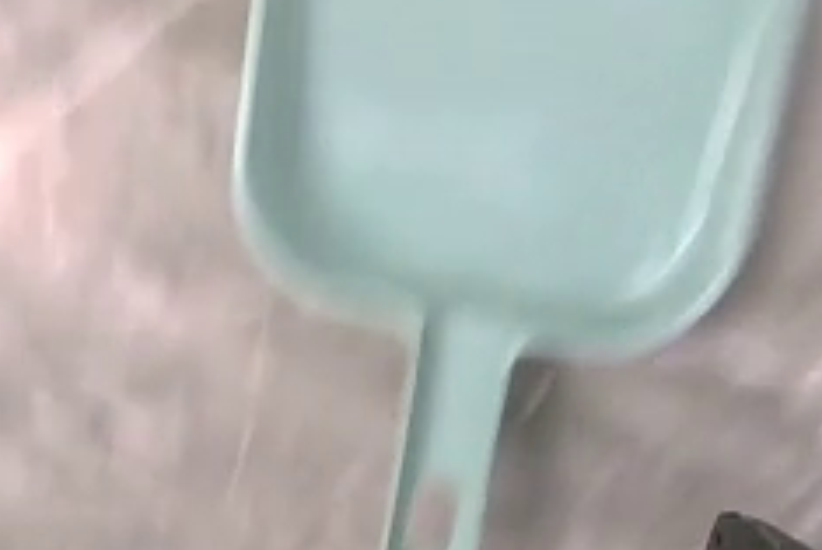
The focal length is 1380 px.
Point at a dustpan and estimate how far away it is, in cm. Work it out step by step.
Pixel: (526, 106)
Edge pixels: (234, 191), (744, 259)
Span in pixels = sqrt((744 - 234)**2 + (259 - 191)**2) = 515 px
Physical span ~ 14.7 cm
Distance from the camera = focal length * physical span / span in pixels = 1380 * 14.7 / 515 = 39.4 cm
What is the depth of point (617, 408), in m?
0.407
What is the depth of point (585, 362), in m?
0.404
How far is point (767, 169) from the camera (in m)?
0.381
